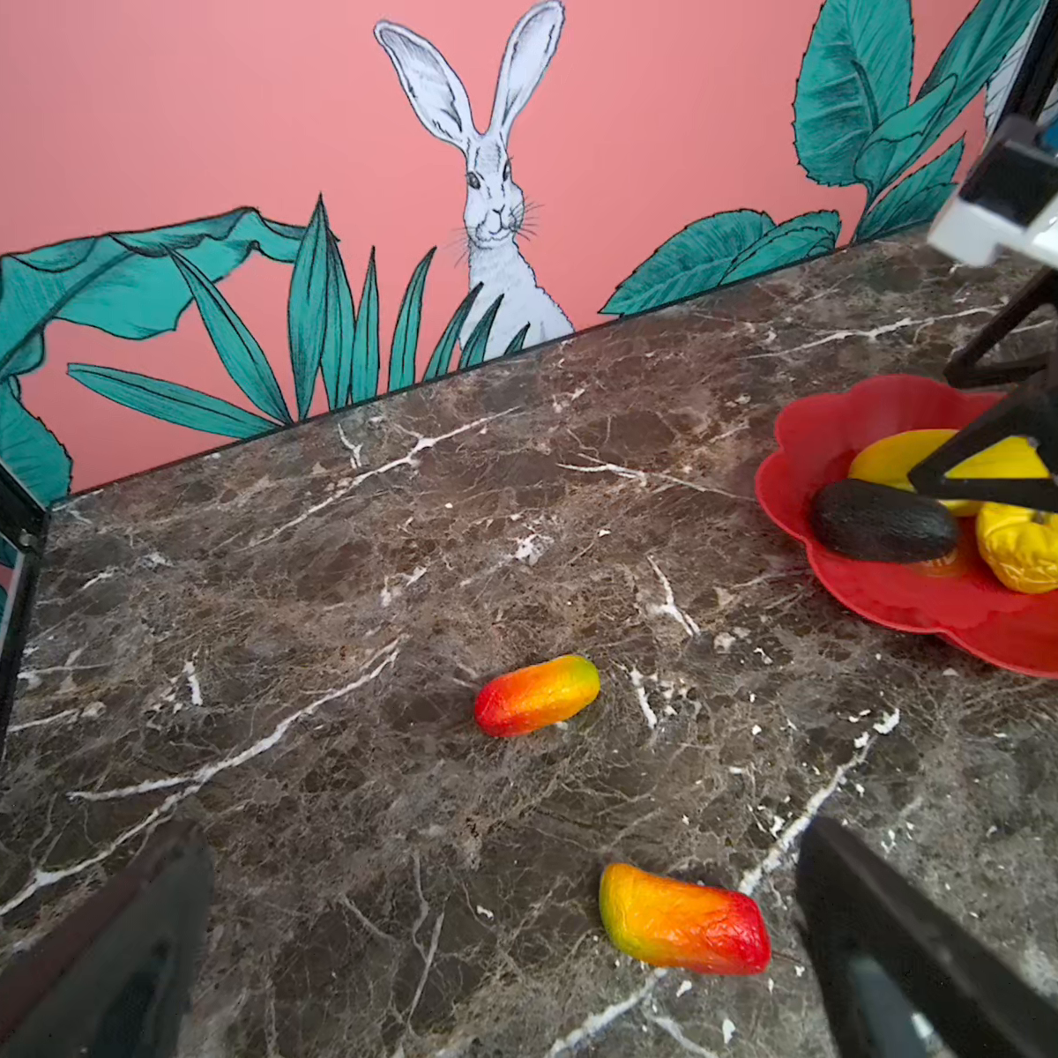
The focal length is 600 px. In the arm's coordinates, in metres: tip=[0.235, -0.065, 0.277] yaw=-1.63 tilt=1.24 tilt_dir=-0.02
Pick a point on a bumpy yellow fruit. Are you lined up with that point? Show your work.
Bumpy yellow fruit: pixel (1038, 548)
Where the gripper would land if lowered vertically: (562, 1039)
Offset right in the image ~ 0.315 m
Offset up in the image ~ 0.211 m
Image right, in the arm's axes = (cos(yaw), sin(yaw)) = (cos(-1.63), sin(-1.63)) = (-0.059, -0.998)
Image up, in the arm's axes = (-sin(yaw), cos(yaw)) = (0.998, -0.059)
Move = offset right * image right + offset up * image up = 0.315 * (-0.059, -0.998) + 0.211 * (0.998, -0.059) = (0.192, -0.327) m
Target = tip + move = (0.235, -0.065) + (0.192, -0.327) = (0.427, -0.392) m
Length of the move = sqrt(0.192**2 + (-0.327)**2) = 0.379 m
Lined up (within 0.02 m)? 0.379 >= 0.02, so no
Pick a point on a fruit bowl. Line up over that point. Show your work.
Fruit bowl: pixel (1055, 633)
Where the gripper would land if lowered vertically: (562, 1039)
Offset right in the image ~ 0.317 m
Offset up in the image ~ 0.172 m
Image right, in the arm's axes = (cos(yaw), sin(yaw)) = (cos(-1.63), sin(-1.63)) = (-0.059, -0.998)
Image up, in the arm's axes = (-sin(yaw), cos(yaw)) = (0.998, -0.059)
Move = offset right * image right + offset up * image up = 0.317 * (-0.059, -0.998) + 0.172 * (0.998, -0.059) = (0.153, -0.327) m
Target = tip + move = (0.235, -0.065) + (0.153, -0.327) = (0.388, -0.392) m
Length of the move = sqrt(0.153**2 + (-0.327)**2) = 0.361 m
Lined up before the move (within 0.02 m)? 0.361 >= 0.02, so no
